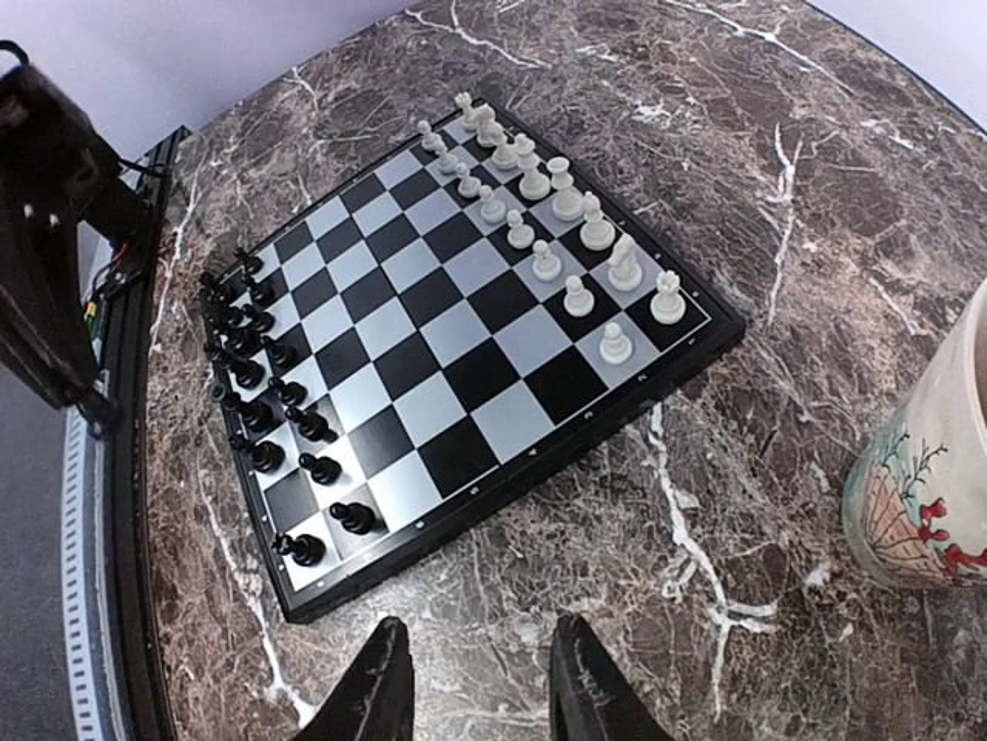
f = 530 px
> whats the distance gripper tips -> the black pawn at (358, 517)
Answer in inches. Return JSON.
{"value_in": 6.8}
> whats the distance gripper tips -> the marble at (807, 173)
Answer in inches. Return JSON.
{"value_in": 13.4}
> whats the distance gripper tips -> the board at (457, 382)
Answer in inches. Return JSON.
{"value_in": 7.5}
